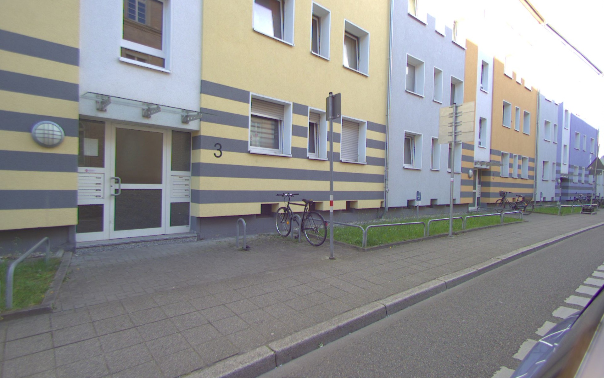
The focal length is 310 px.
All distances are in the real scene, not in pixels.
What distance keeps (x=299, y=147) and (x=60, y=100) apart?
5.10 m

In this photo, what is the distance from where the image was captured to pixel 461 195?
47.5 ft

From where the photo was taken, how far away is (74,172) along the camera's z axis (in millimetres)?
5109

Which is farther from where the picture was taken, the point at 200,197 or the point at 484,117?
the point at 484,117

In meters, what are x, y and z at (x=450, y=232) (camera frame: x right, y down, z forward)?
(4.21, 1.24, 8.60)

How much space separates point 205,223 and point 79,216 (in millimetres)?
2251

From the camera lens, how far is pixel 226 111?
6.85m

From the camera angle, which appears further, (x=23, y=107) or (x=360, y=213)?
(x=360, y=213)

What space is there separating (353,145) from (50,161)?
7.86 m

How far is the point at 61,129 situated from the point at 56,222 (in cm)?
141

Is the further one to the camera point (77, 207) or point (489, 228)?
point (489, 228)

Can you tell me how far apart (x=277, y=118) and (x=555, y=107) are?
24.2 meters

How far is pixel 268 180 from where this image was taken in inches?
302

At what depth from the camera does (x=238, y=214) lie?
24.1 ft

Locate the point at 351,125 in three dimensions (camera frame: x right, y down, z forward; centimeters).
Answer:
(175, -186, 1013)

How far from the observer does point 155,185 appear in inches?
250

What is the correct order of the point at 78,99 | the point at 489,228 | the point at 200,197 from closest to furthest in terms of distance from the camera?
the point at 78,99 < the point at 200,197 < the point at 489,228

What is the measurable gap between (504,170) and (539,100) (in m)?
6.61

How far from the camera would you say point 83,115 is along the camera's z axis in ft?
18.0

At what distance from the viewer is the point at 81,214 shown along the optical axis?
18.2 ft

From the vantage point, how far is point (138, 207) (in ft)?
20.4

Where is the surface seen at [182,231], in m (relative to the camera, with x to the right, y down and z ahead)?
(-2.49, 0.95, 6.76)

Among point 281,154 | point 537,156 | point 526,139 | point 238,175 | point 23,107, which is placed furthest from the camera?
point 537,156
